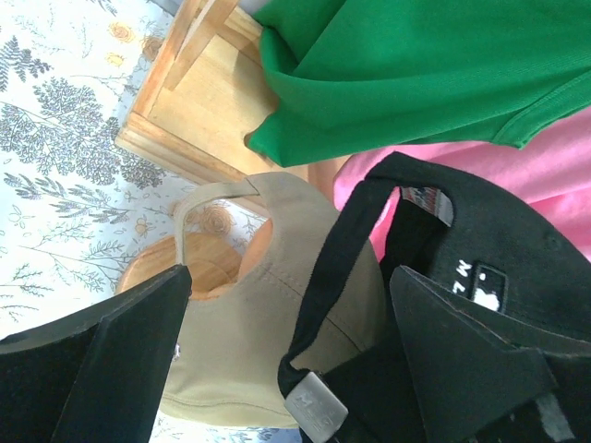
Q: For alignment with the wooden dome stand seen at column 198, row 265, is a left correction of the hand required?
A: Yes
Q: The wooden dome stand seen at column 198, row 265: how far in front of the fingers, along the direction the hand points? Roughly is fine.
A: 0.13 metres
